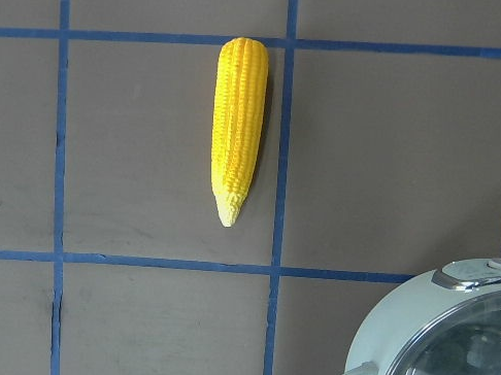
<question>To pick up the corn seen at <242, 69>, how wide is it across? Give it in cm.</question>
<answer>4.7 centimetres</answer>
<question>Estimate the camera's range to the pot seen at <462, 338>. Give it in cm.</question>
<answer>45.5 centimetres</answer>
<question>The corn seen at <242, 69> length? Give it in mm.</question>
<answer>184 millimetres</answer>
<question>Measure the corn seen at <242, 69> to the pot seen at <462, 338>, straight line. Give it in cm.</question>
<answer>33.3 centimetres</answer>
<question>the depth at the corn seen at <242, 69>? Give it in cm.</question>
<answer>46.0 centimetres</answer>
